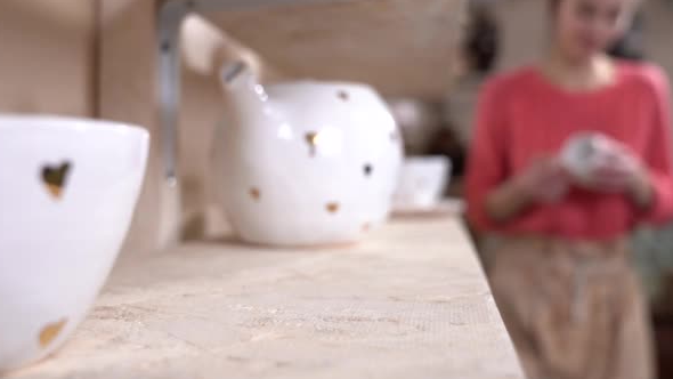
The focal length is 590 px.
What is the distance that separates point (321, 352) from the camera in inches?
11.2

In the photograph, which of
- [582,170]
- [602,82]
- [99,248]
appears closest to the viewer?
[99,248]

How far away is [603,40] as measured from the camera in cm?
135

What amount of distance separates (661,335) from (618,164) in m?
1.38

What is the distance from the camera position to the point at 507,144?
4.80 ft

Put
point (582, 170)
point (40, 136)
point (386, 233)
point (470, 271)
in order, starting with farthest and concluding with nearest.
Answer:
point (582, 170) → point (386, 233) → point (470, 271) → point (40, 136)

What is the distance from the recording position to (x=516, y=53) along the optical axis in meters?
3.04

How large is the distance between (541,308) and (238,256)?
2.97 ft

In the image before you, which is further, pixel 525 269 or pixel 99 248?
pixel 525 269

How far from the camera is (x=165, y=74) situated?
69cm

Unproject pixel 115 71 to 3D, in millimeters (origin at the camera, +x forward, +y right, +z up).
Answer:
(620, -231, 124)

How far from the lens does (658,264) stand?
8.57 ft

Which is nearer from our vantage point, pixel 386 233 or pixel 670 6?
pixel 386 233

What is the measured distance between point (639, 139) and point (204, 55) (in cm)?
105

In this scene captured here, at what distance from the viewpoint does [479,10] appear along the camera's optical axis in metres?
3.03

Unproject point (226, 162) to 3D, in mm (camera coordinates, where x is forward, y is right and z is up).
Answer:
(612, -114, 28)

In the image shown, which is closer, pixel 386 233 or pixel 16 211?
pixel 16 211

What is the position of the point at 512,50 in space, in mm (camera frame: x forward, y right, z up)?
(3039, 900, 708)

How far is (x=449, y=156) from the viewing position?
9.71ft

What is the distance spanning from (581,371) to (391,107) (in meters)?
0.86

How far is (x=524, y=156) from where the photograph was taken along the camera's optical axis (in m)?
1.41

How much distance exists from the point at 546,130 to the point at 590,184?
179 millimetres

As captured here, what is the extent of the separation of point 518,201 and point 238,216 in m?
0.84
